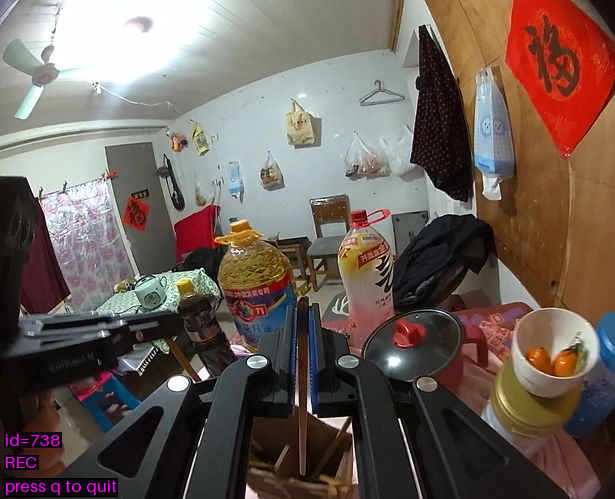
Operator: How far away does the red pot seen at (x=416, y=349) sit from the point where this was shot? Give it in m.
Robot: Depth: 0.33 metres.
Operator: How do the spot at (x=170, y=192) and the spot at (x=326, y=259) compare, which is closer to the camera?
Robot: Closer: the spot at (x=326, y=259)
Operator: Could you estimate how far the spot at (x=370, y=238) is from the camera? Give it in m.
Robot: 0.44 metres, roughly.
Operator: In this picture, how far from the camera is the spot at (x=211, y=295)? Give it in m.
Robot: The camera is 1.99 metres from the spot at (x=211, y=295).
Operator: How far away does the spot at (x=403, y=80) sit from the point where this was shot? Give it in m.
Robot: About 1.83 metres.
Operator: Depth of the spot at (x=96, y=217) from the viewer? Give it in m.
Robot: 1.82 metres, roughly.
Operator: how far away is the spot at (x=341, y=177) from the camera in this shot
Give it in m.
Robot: It's roughly 2.35 metres from the lens.
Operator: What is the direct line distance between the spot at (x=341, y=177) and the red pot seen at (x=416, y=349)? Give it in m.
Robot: Roughly 2.20 metres.
